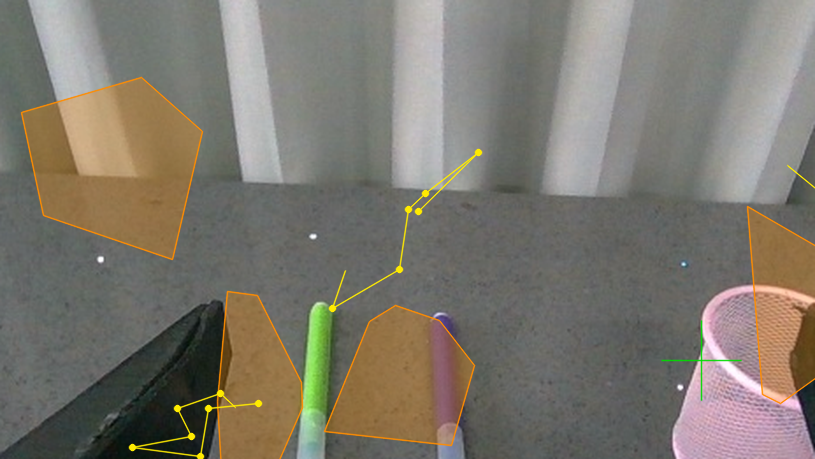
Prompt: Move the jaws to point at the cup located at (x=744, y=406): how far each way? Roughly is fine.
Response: right: 14 cm, then down: 20 cm

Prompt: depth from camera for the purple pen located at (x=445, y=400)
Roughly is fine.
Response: 44 cm

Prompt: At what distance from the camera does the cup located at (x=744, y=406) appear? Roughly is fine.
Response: 34 cm

